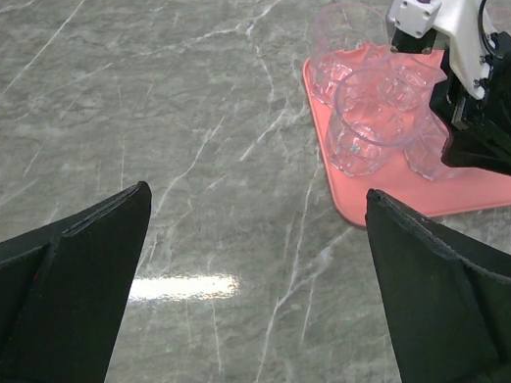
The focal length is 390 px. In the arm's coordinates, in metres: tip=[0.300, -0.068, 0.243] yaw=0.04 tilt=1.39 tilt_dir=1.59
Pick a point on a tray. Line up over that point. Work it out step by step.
Tray: at (477, 189)
Spot straight below the gripper: (239, 291)
Offset right in the image ≈ 0.253 m
Offset up in the image ≈ 0.111 m
Image right, in the arm's axes = (cos(yaw), sin(yaw)) = (cos(0.04), sin(0.04)) = (0.999, 0.040)
Image up, in the arm's axes = (-sin(yaw), cos(yaw)) = (-0.040, 0.999)
Move = offset right · image right + offset up · image up = 0.253 · (0.999, 0.040) + 0.111 · (-0.040, 0.999) = (0.248, 0.121) m
Target = tip + move = (0.300, -0.068) + (0.248, 0.121) = (0.548, 0.053) m
Length of the move = √(0.248² + 0.121²) = 0.276 m
Already lined up (within 0.02 m)? 0.276 ≥ 0.02, so no
